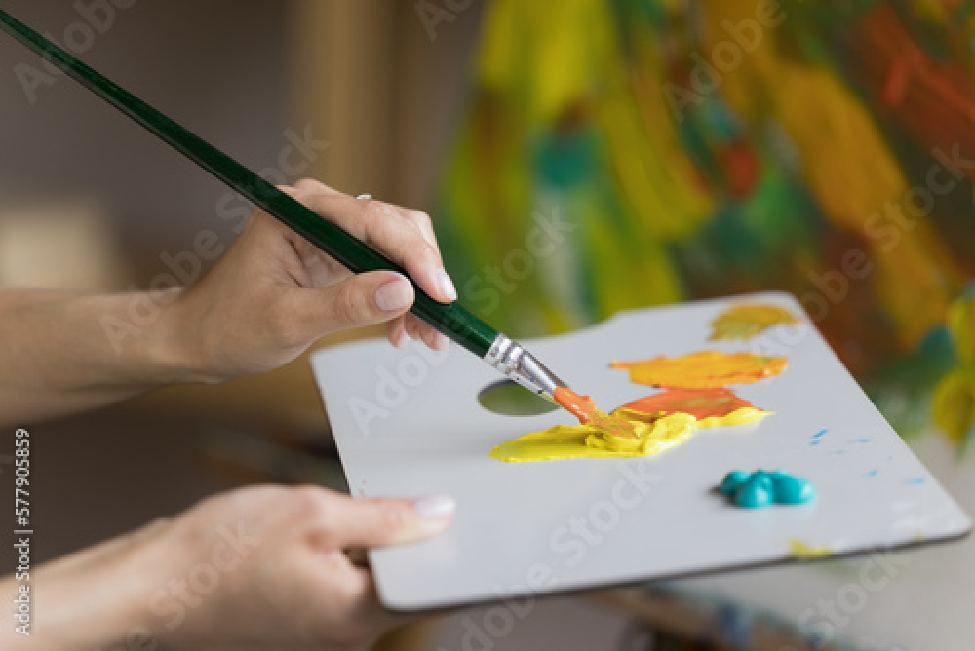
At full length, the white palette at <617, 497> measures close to 27.0 cm.
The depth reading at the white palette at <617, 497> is 82.7 cm.
